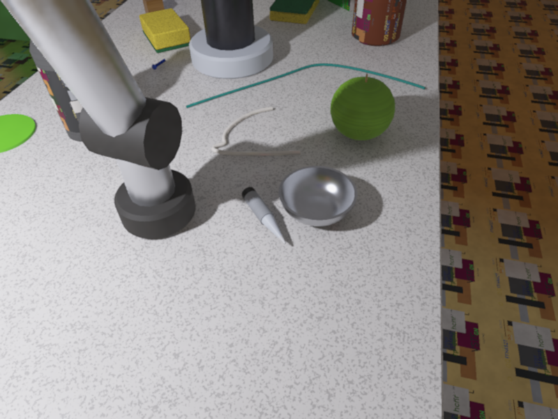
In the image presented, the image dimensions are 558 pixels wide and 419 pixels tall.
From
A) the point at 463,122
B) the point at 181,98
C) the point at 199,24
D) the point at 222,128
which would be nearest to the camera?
the point at 222,128

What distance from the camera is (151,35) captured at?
29.00 inches

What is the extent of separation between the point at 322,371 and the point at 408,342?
3.12 inches

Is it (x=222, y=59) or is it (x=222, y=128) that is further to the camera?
(x=222, y=59)

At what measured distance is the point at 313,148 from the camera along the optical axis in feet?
1.833

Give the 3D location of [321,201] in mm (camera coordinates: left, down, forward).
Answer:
(-48, -9, 485)

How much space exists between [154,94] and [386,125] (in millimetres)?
353

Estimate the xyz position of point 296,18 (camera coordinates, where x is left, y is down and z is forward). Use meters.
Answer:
(-0.034, -0.361, 0.817)

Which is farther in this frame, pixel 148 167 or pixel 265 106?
pixel 265 106

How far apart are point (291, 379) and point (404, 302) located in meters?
0.127

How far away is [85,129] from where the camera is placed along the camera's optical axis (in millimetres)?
381

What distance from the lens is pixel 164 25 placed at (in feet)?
2.468

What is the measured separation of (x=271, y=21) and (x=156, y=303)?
24.92 inches

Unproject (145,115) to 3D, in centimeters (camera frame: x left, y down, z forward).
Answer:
(11.3, -8.0, 36.6)

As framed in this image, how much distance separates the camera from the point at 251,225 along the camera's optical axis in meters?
0.468

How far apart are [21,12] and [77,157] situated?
312 millimetres

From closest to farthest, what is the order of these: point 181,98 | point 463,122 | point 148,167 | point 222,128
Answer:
point 148,167, point 222,128, point 181,98, point 463,122

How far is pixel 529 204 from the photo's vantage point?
1.606 m

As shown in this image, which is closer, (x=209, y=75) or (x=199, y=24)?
(x=209, y=75)

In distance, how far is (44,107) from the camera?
639 mm

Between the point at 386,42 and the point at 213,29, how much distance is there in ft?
0.973

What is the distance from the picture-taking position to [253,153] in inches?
21.50

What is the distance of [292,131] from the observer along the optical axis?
585mm
